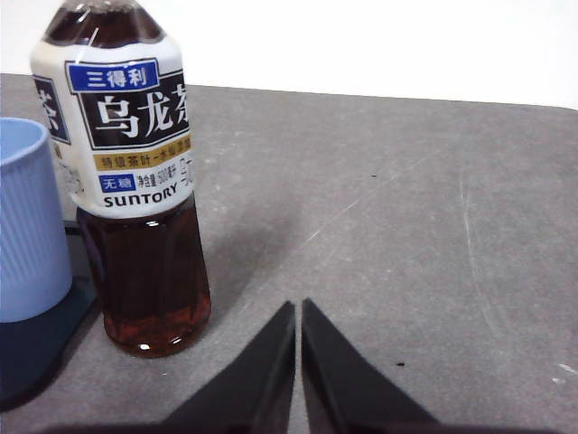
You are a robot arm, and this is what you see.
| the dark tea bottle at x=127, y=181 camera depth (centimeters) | 17.9 |
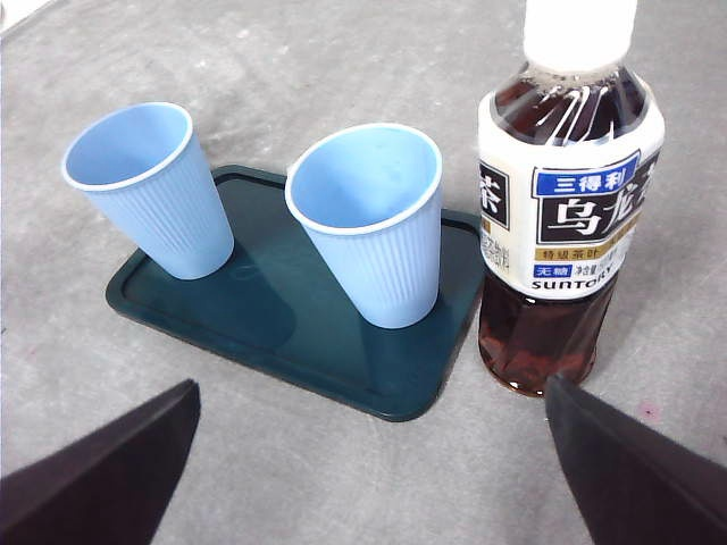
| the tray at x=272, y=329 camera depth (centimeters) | 34.7 |
